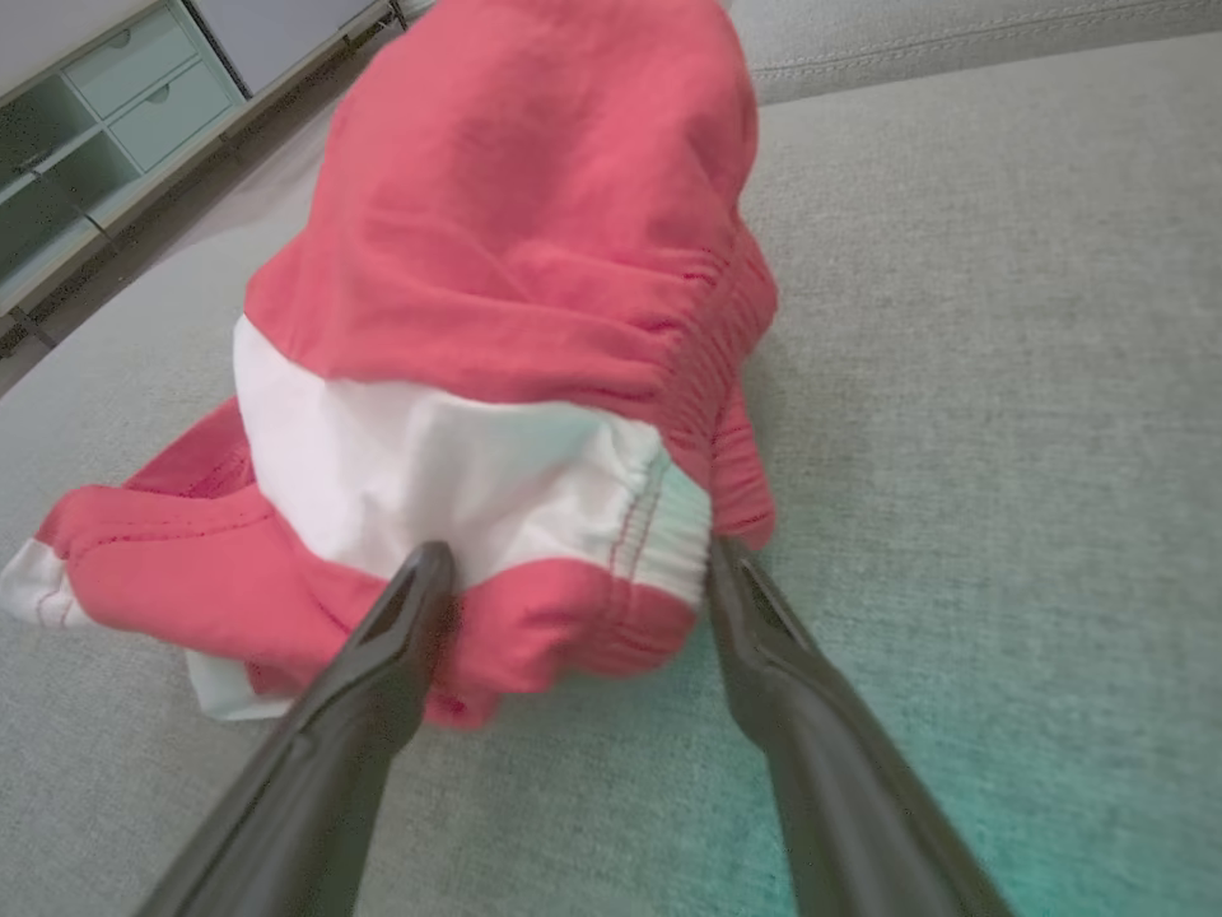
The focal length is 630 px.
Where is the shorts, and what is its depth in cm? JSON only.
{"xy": [519, 192], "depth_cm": 11.0}
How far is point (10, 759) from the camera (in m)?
0.180
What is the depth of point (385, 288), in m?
0.101
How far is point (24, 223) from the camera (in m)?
1.552
